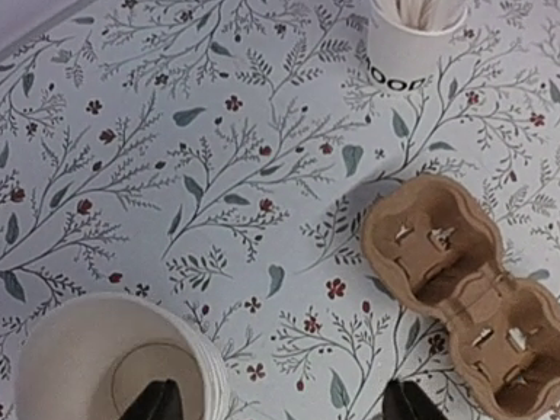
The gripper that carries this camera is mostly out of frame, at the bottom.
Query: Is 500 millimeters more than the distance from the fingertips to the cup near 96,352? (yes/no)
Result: Yes.
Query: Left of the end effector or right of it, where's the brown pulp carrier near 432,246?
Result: Right.
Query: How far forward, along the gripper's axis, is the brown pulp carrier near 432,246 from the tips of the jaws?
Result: 27.0 centimeters.
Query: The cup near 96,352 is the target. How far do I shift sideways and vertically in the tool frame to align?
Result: Left by 10.3 centimeters / down by 11.9 centimeters.
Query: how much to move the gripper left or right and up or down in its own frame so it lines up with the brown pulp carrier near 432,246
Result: Right by 12.8 centimeters / down by 15.9 centimeters.
